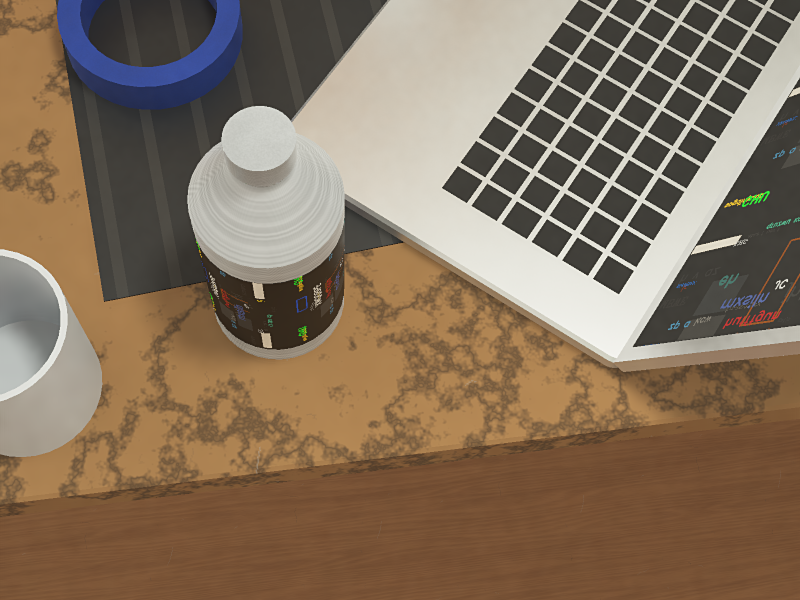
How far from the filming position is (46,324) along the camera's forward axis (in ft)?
2.105

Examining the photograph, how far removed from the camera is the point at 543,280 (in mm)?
653

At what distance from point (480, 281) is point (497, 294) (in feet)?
0.037

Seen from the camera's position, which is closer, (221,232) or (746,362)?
(221,232)

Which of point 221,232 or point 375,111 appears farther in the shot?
point 375,111

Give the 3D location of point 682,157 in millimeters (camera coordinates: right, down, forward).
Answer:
(156, -79, 684)

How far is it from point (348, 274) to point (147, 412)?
12.8cm

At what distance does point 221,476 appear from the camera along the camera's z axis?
2.038ft

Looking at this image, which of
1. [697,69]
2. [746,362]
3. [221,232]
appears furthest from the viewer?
[697,69]

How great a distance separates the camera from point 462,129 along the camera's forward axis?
2.249 ft

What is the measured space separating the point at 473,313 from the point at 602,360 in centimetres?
7.2

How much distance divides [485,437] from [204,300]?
0.165m

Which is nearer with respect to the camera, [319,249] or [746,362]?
[319,249]

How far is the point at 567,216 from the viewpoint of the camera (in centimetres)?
66.7

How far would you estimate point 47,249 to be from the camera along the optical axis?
662 millimetres

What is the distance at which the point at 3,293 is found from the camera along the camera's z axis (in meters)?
0.607

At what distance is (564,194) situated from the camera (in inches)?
26.46

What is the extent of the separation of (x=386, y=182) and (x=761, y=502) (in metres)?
0.879

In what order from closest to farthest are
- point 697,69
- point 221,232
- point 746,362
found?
point 221,232 → point 746,362 → point 697,69

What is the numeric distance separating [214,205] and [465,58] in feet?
0.766

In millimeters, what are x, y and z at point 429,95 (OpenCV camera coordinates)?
(17, -115, 693)

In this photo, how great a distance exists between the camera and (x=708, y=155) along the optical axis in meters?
0.686

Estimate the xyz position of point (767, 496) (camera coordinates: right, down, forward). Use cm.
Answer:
(41.4, 22.1, 139.2)
